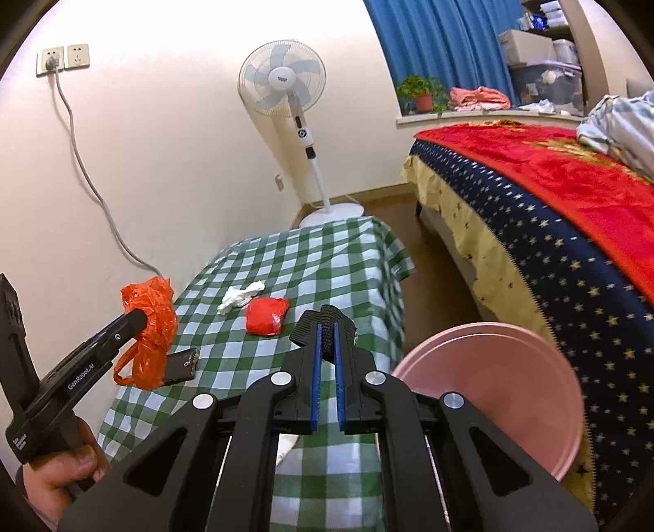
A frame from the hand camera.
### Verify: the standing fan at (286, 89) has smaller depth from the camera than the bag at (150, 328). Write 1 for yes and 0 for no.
0

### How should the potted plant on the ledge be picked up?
Gently by its pot, kept upright

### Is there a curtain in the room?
Yes, a blue one

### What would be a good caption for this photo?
A gripper reaches over a checkered cloth in a bedroom with a standing fan.

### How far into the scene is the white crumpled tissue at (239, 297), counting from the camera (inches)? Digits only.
18.0

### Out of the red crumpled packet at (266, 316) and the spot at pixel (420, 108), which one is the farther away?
spot at pixel (420, 108)

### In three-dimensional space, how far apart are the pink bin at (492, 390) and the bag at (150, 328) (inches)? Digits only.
17.4

